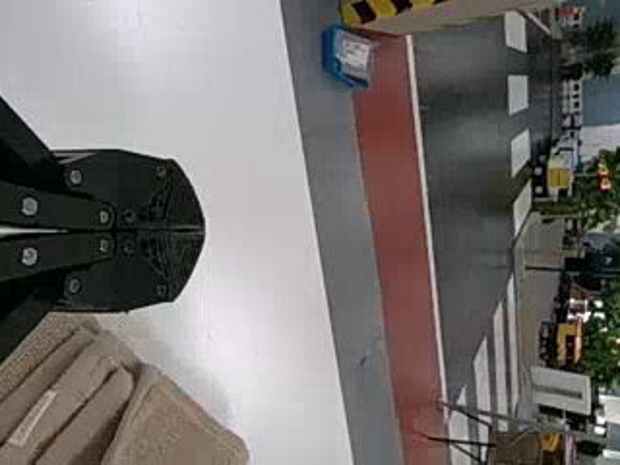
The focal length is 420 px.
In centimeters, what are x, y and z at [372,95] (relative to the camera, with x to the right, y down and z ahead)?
(36.3, -78.1, 237.2)

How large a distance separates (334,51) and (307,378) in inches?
68.36

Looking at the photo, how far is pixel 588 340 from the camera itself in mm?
9329

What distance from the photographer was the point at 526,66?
281.81 inches

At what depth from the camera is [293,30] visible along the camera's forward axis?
1.77 meters

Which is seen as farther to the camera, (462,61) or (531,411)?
(531,411)

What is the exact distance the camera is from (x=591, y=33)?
1097.8 cm

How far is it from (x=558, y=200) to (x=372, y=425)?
7374 millimetres

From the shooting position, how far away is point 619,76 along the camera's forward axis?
36.281 feet

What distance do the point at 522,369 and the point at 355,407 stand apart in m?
5.82

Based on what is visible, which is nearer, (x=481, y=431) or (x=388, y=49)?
(x=388, y=49)

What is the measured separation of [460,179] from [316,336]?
3.67 m

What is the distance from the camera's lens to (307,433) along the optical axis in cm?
49.4

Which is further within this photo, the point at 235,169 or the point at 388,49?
the point at 388,49

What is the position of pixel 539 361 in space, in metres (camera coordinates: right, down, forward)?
(4.775, 2.683, 8.337)

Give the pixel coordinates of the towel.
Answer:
(159, 421)

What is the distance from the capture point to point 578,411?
6420 mm

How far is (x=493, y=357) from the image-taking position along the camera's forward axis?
16.635 feet
